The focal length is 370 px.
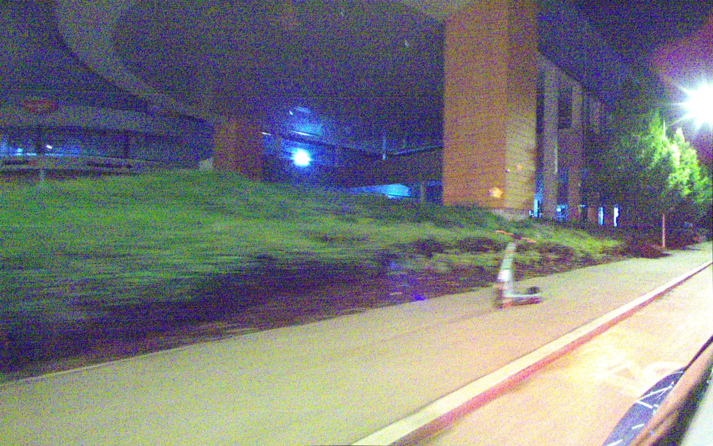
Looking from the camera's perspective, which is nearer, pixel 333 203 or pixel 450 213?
pixel 333 203

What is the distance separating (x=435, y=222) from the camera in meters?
12.4

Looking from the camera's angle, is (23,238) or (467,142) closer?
(23,238)

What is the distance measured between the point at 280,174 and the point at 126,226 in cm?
3849

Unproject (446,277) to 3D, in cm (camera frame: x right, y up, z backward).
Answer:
(200, -119, -778)

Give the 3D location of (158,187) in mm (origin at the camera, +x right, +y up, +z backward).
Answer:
(-3799, 582, -7261)

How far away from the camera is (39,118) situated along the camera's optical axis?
4075cm

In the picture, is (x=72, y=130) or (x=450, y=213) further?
(x=72, y=130)

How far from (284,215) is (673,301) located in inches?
323

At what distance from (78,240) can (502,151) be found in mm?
15773

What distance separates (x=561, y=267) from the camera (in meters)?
10.8

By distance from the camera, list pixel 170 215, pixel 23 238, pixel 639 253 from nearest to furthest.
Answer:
1. pixel 23 238
2. pixel 170 215
3. pixel 639 253

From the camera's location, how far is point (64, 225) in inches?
152

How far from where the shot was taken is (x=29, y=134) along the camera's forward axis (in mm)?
46778

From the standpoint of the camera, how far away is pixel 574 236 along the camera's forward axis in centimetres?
1530

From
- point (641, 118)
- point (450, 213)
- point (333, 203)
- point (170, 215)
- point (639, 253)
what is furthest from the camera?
point (641, 118)

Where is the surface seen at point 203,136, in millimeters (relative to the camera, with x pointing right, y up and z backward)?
(-18860, 10026, -46962)

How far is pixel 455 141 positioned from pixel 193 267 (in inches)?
623

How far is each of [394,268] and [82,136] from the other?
53.4 metres

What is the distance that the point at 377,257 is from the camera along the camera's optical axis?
729 centimetres

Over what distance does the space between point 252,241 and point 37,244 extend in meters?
2.36

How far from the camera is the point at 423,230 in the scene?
9247 millimetres

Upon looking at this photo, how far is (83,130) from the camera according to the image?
1827 inches
